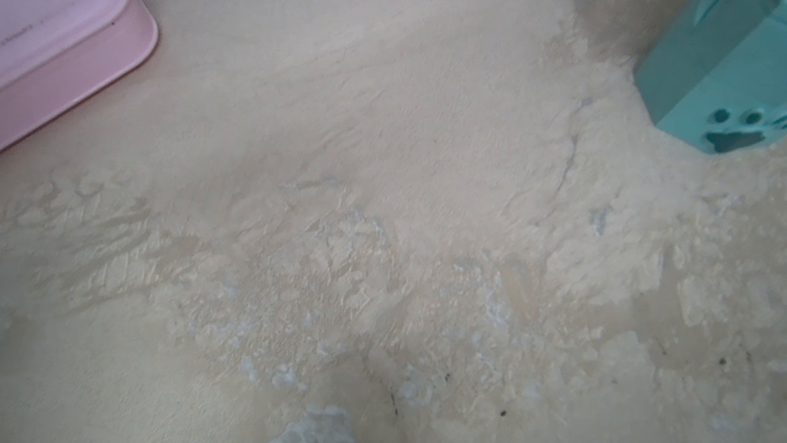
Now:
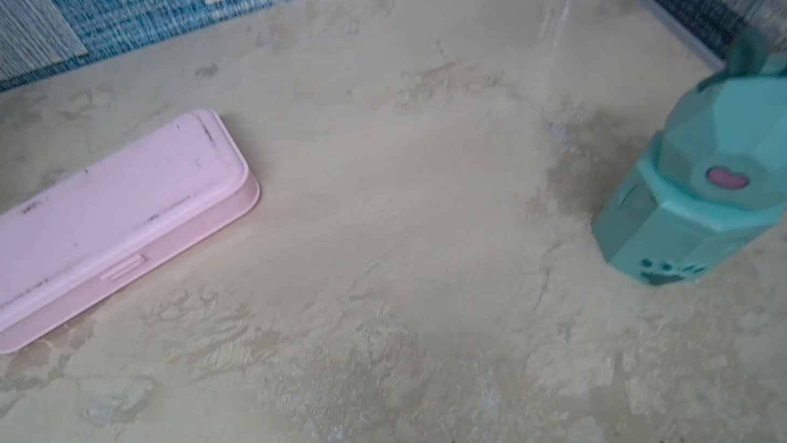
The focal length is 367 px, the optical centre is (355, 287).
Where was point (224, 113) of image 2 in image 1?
out of view
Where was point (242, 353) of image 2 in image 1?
[144, 269]
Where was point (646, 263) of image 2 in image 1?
[719, 116]
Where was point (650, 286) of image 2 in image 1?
[712, 155]
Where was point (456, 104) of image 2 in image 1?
out of view
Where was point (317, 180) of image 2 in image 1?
[246, 16]
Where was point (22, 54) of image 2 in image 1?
out of view
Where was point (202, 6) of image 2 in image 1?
out of view
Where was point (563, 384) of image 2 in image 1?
[595, 290]
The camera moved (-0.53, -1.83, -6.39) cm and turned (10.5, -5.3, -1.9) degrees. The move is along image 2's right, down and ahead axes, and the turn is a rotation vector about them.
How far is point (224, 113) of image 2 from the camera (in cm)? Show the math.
Match in image 1: out of view, so can't triangulate
Estimated depth ≈ 31.9 cm
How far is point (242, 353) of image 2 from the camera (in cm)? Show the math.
Match in image 1: (144, 269)
Lens distortion: small
Without the rotation = (144, 269) rotated by (-10.5, 5.3, 1.9) degrees = (186, 330)
Disparity in x = 186 - 242 = -56 px
Pixels from centre = 186 - 355 = -169 px
Depth = (focal length × move right - pixels from centre × move ahead) / disparity = (367 × (-0.53) - (-169) × (-6.39)) / (-56) = (-194.51 - 1079.91) / (-56) = -1274.42 / (-56) = 22.8 cm
